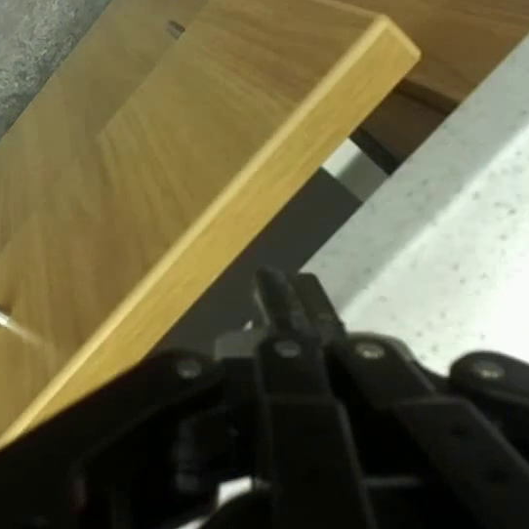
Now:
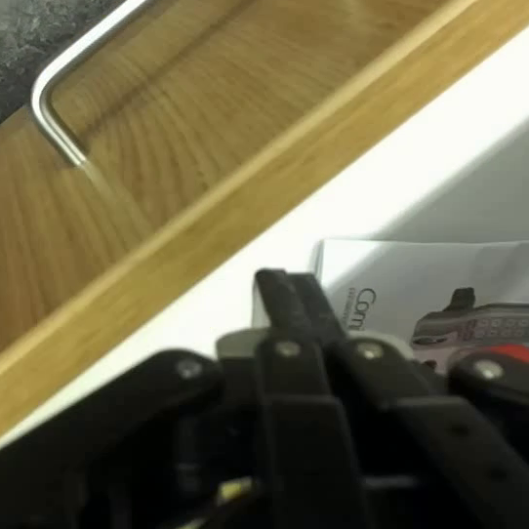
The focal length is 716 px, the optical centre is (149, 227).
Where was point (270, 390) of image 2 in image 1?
on the gripper
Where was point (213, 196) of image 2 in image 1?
moved
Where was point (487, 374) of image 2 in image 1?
on the gripper
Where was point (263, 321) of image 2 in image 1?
on the gripper
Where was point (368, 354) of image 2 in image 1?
on the gripper
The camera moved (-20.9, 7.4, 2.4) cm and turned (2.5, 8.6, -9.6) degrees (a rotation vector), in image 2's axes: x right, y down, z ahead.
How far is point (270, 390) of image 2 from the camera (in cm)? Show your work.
Match in image 1: it moves with the camera, so can't triangulate
Estimated depth ~ 11.0 cm
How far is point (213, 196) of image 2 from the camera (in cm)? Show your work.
Match in image 1: it moved, so can't triangulate
Estimated depth ~ 17.3 cm
